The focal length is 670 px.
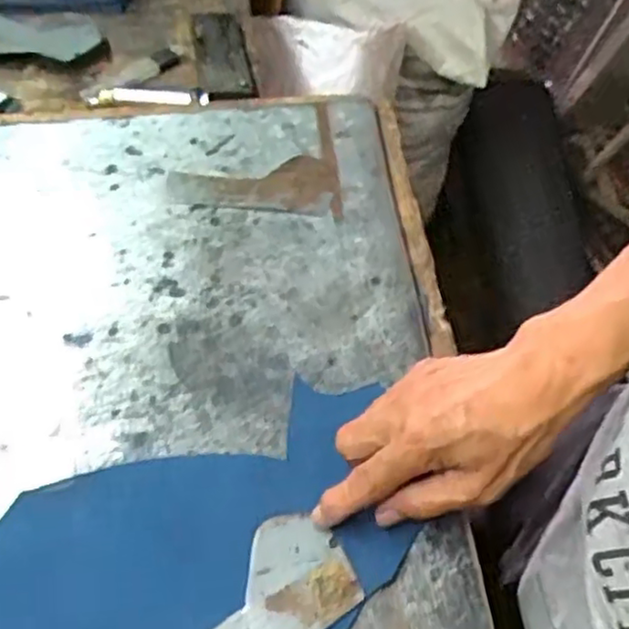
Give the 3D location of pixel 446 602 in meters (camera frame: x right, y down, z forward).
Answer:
(0.074, 0.162, 0.378)

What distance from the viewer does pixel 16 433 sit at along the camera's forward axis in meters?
0.417

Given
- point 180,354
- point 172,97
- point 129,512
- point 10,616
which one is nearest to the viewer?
point 10,616

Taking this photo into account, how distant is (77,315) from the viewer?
47.4 centimetres

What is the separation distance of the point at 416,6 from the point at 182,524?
3.450 ft

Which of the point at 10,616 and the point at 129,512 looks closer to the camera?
the point at 10,616

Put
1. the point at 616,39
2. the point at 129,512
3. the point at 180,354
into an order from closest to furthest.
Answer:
1. the point at 129,512
2. the point at 180,354
3. the point at 616,39

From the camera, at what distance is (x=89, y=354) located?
457mm

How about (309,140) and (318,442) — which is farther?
(309,140)

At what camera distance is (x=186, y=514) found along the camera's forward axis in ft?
1.303

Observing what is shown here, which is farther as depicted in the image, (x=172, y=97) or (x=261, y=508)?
(x=172, y=97)

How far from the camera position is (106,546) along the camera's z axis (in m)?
0.380

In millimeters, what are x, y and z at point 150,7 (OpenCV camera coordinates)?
(-188, -350, 759)

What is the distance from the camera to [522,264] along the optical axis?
1839 millimetres

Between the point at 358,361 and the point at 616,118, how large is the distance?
1594mm

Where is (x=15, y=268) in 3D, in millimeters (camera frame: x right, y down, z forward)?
(-227, -35, 496)

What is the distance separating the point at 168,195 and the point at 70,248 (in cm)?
9.0

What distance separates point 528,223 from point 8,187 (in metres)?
1.535

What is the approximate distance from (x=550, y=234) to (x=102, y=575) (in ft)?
5.489

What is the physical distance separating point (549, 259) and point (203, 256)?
151.0 centimetres

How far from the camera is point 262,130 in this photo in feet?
1.914

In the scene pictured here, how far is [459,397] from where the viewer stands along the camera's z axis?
1.183ft

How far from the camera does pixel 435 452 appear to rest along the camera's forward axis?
35.4cm
